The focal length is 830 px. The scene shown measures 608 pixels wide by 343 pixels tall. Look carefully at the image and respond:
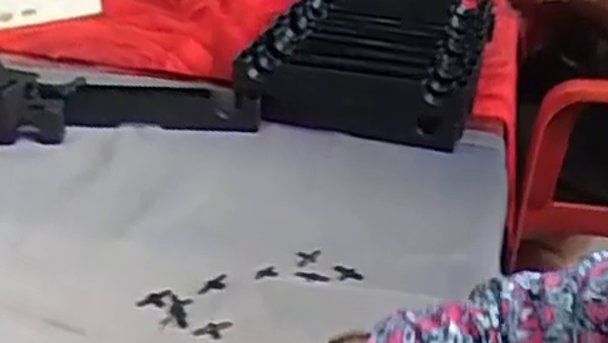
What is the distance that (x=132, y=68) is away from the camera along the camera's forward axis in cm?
82.1

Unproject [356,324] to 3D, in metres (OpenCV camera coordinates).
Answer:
(0.031, 0.091, 0.491)

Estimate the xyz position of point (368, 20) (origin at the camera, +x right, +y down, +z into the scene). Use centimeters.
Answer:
(6.3, -14.5, 79.8)

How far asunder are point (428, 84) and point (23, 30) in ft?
1.524

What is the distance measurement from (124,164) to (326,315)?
0.778 feet

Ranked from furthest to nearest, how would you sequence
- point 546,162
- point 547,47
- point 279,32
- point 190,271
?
point 547,47 → point 546,162 → point 279,32 → point 190,271

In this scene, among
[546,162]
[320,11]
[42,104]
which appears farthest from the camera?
[546,162]

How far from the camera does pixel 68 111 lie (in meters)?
0.697

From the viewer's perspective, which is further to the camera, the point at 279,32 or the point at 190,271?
the point at 279,32

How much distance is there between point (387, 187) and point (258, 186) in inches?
4.30

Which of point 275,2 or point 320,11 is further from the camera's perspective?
point 275,2

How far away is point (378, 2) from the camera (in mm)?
838

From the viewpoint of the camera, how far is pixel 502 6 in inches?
41.46

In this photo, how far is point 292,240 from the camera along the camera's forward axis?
562 mm

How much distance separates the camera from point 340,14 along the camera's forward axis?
2.709 feet

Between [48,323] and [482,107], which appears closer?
[48,323]

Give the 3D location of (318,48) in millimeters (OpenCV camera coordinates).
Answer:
(13, -107, 725)

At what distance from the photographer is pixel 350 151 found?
0.697 metres

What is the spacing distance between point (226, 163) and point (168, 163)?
0.147 ft

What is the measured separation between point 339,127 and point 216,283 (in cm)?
23.3

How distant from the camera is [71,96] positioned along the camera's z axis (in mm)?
695

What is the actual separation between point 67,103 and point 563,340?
513mm

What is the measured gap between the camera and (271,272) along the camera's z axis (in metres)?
0.526
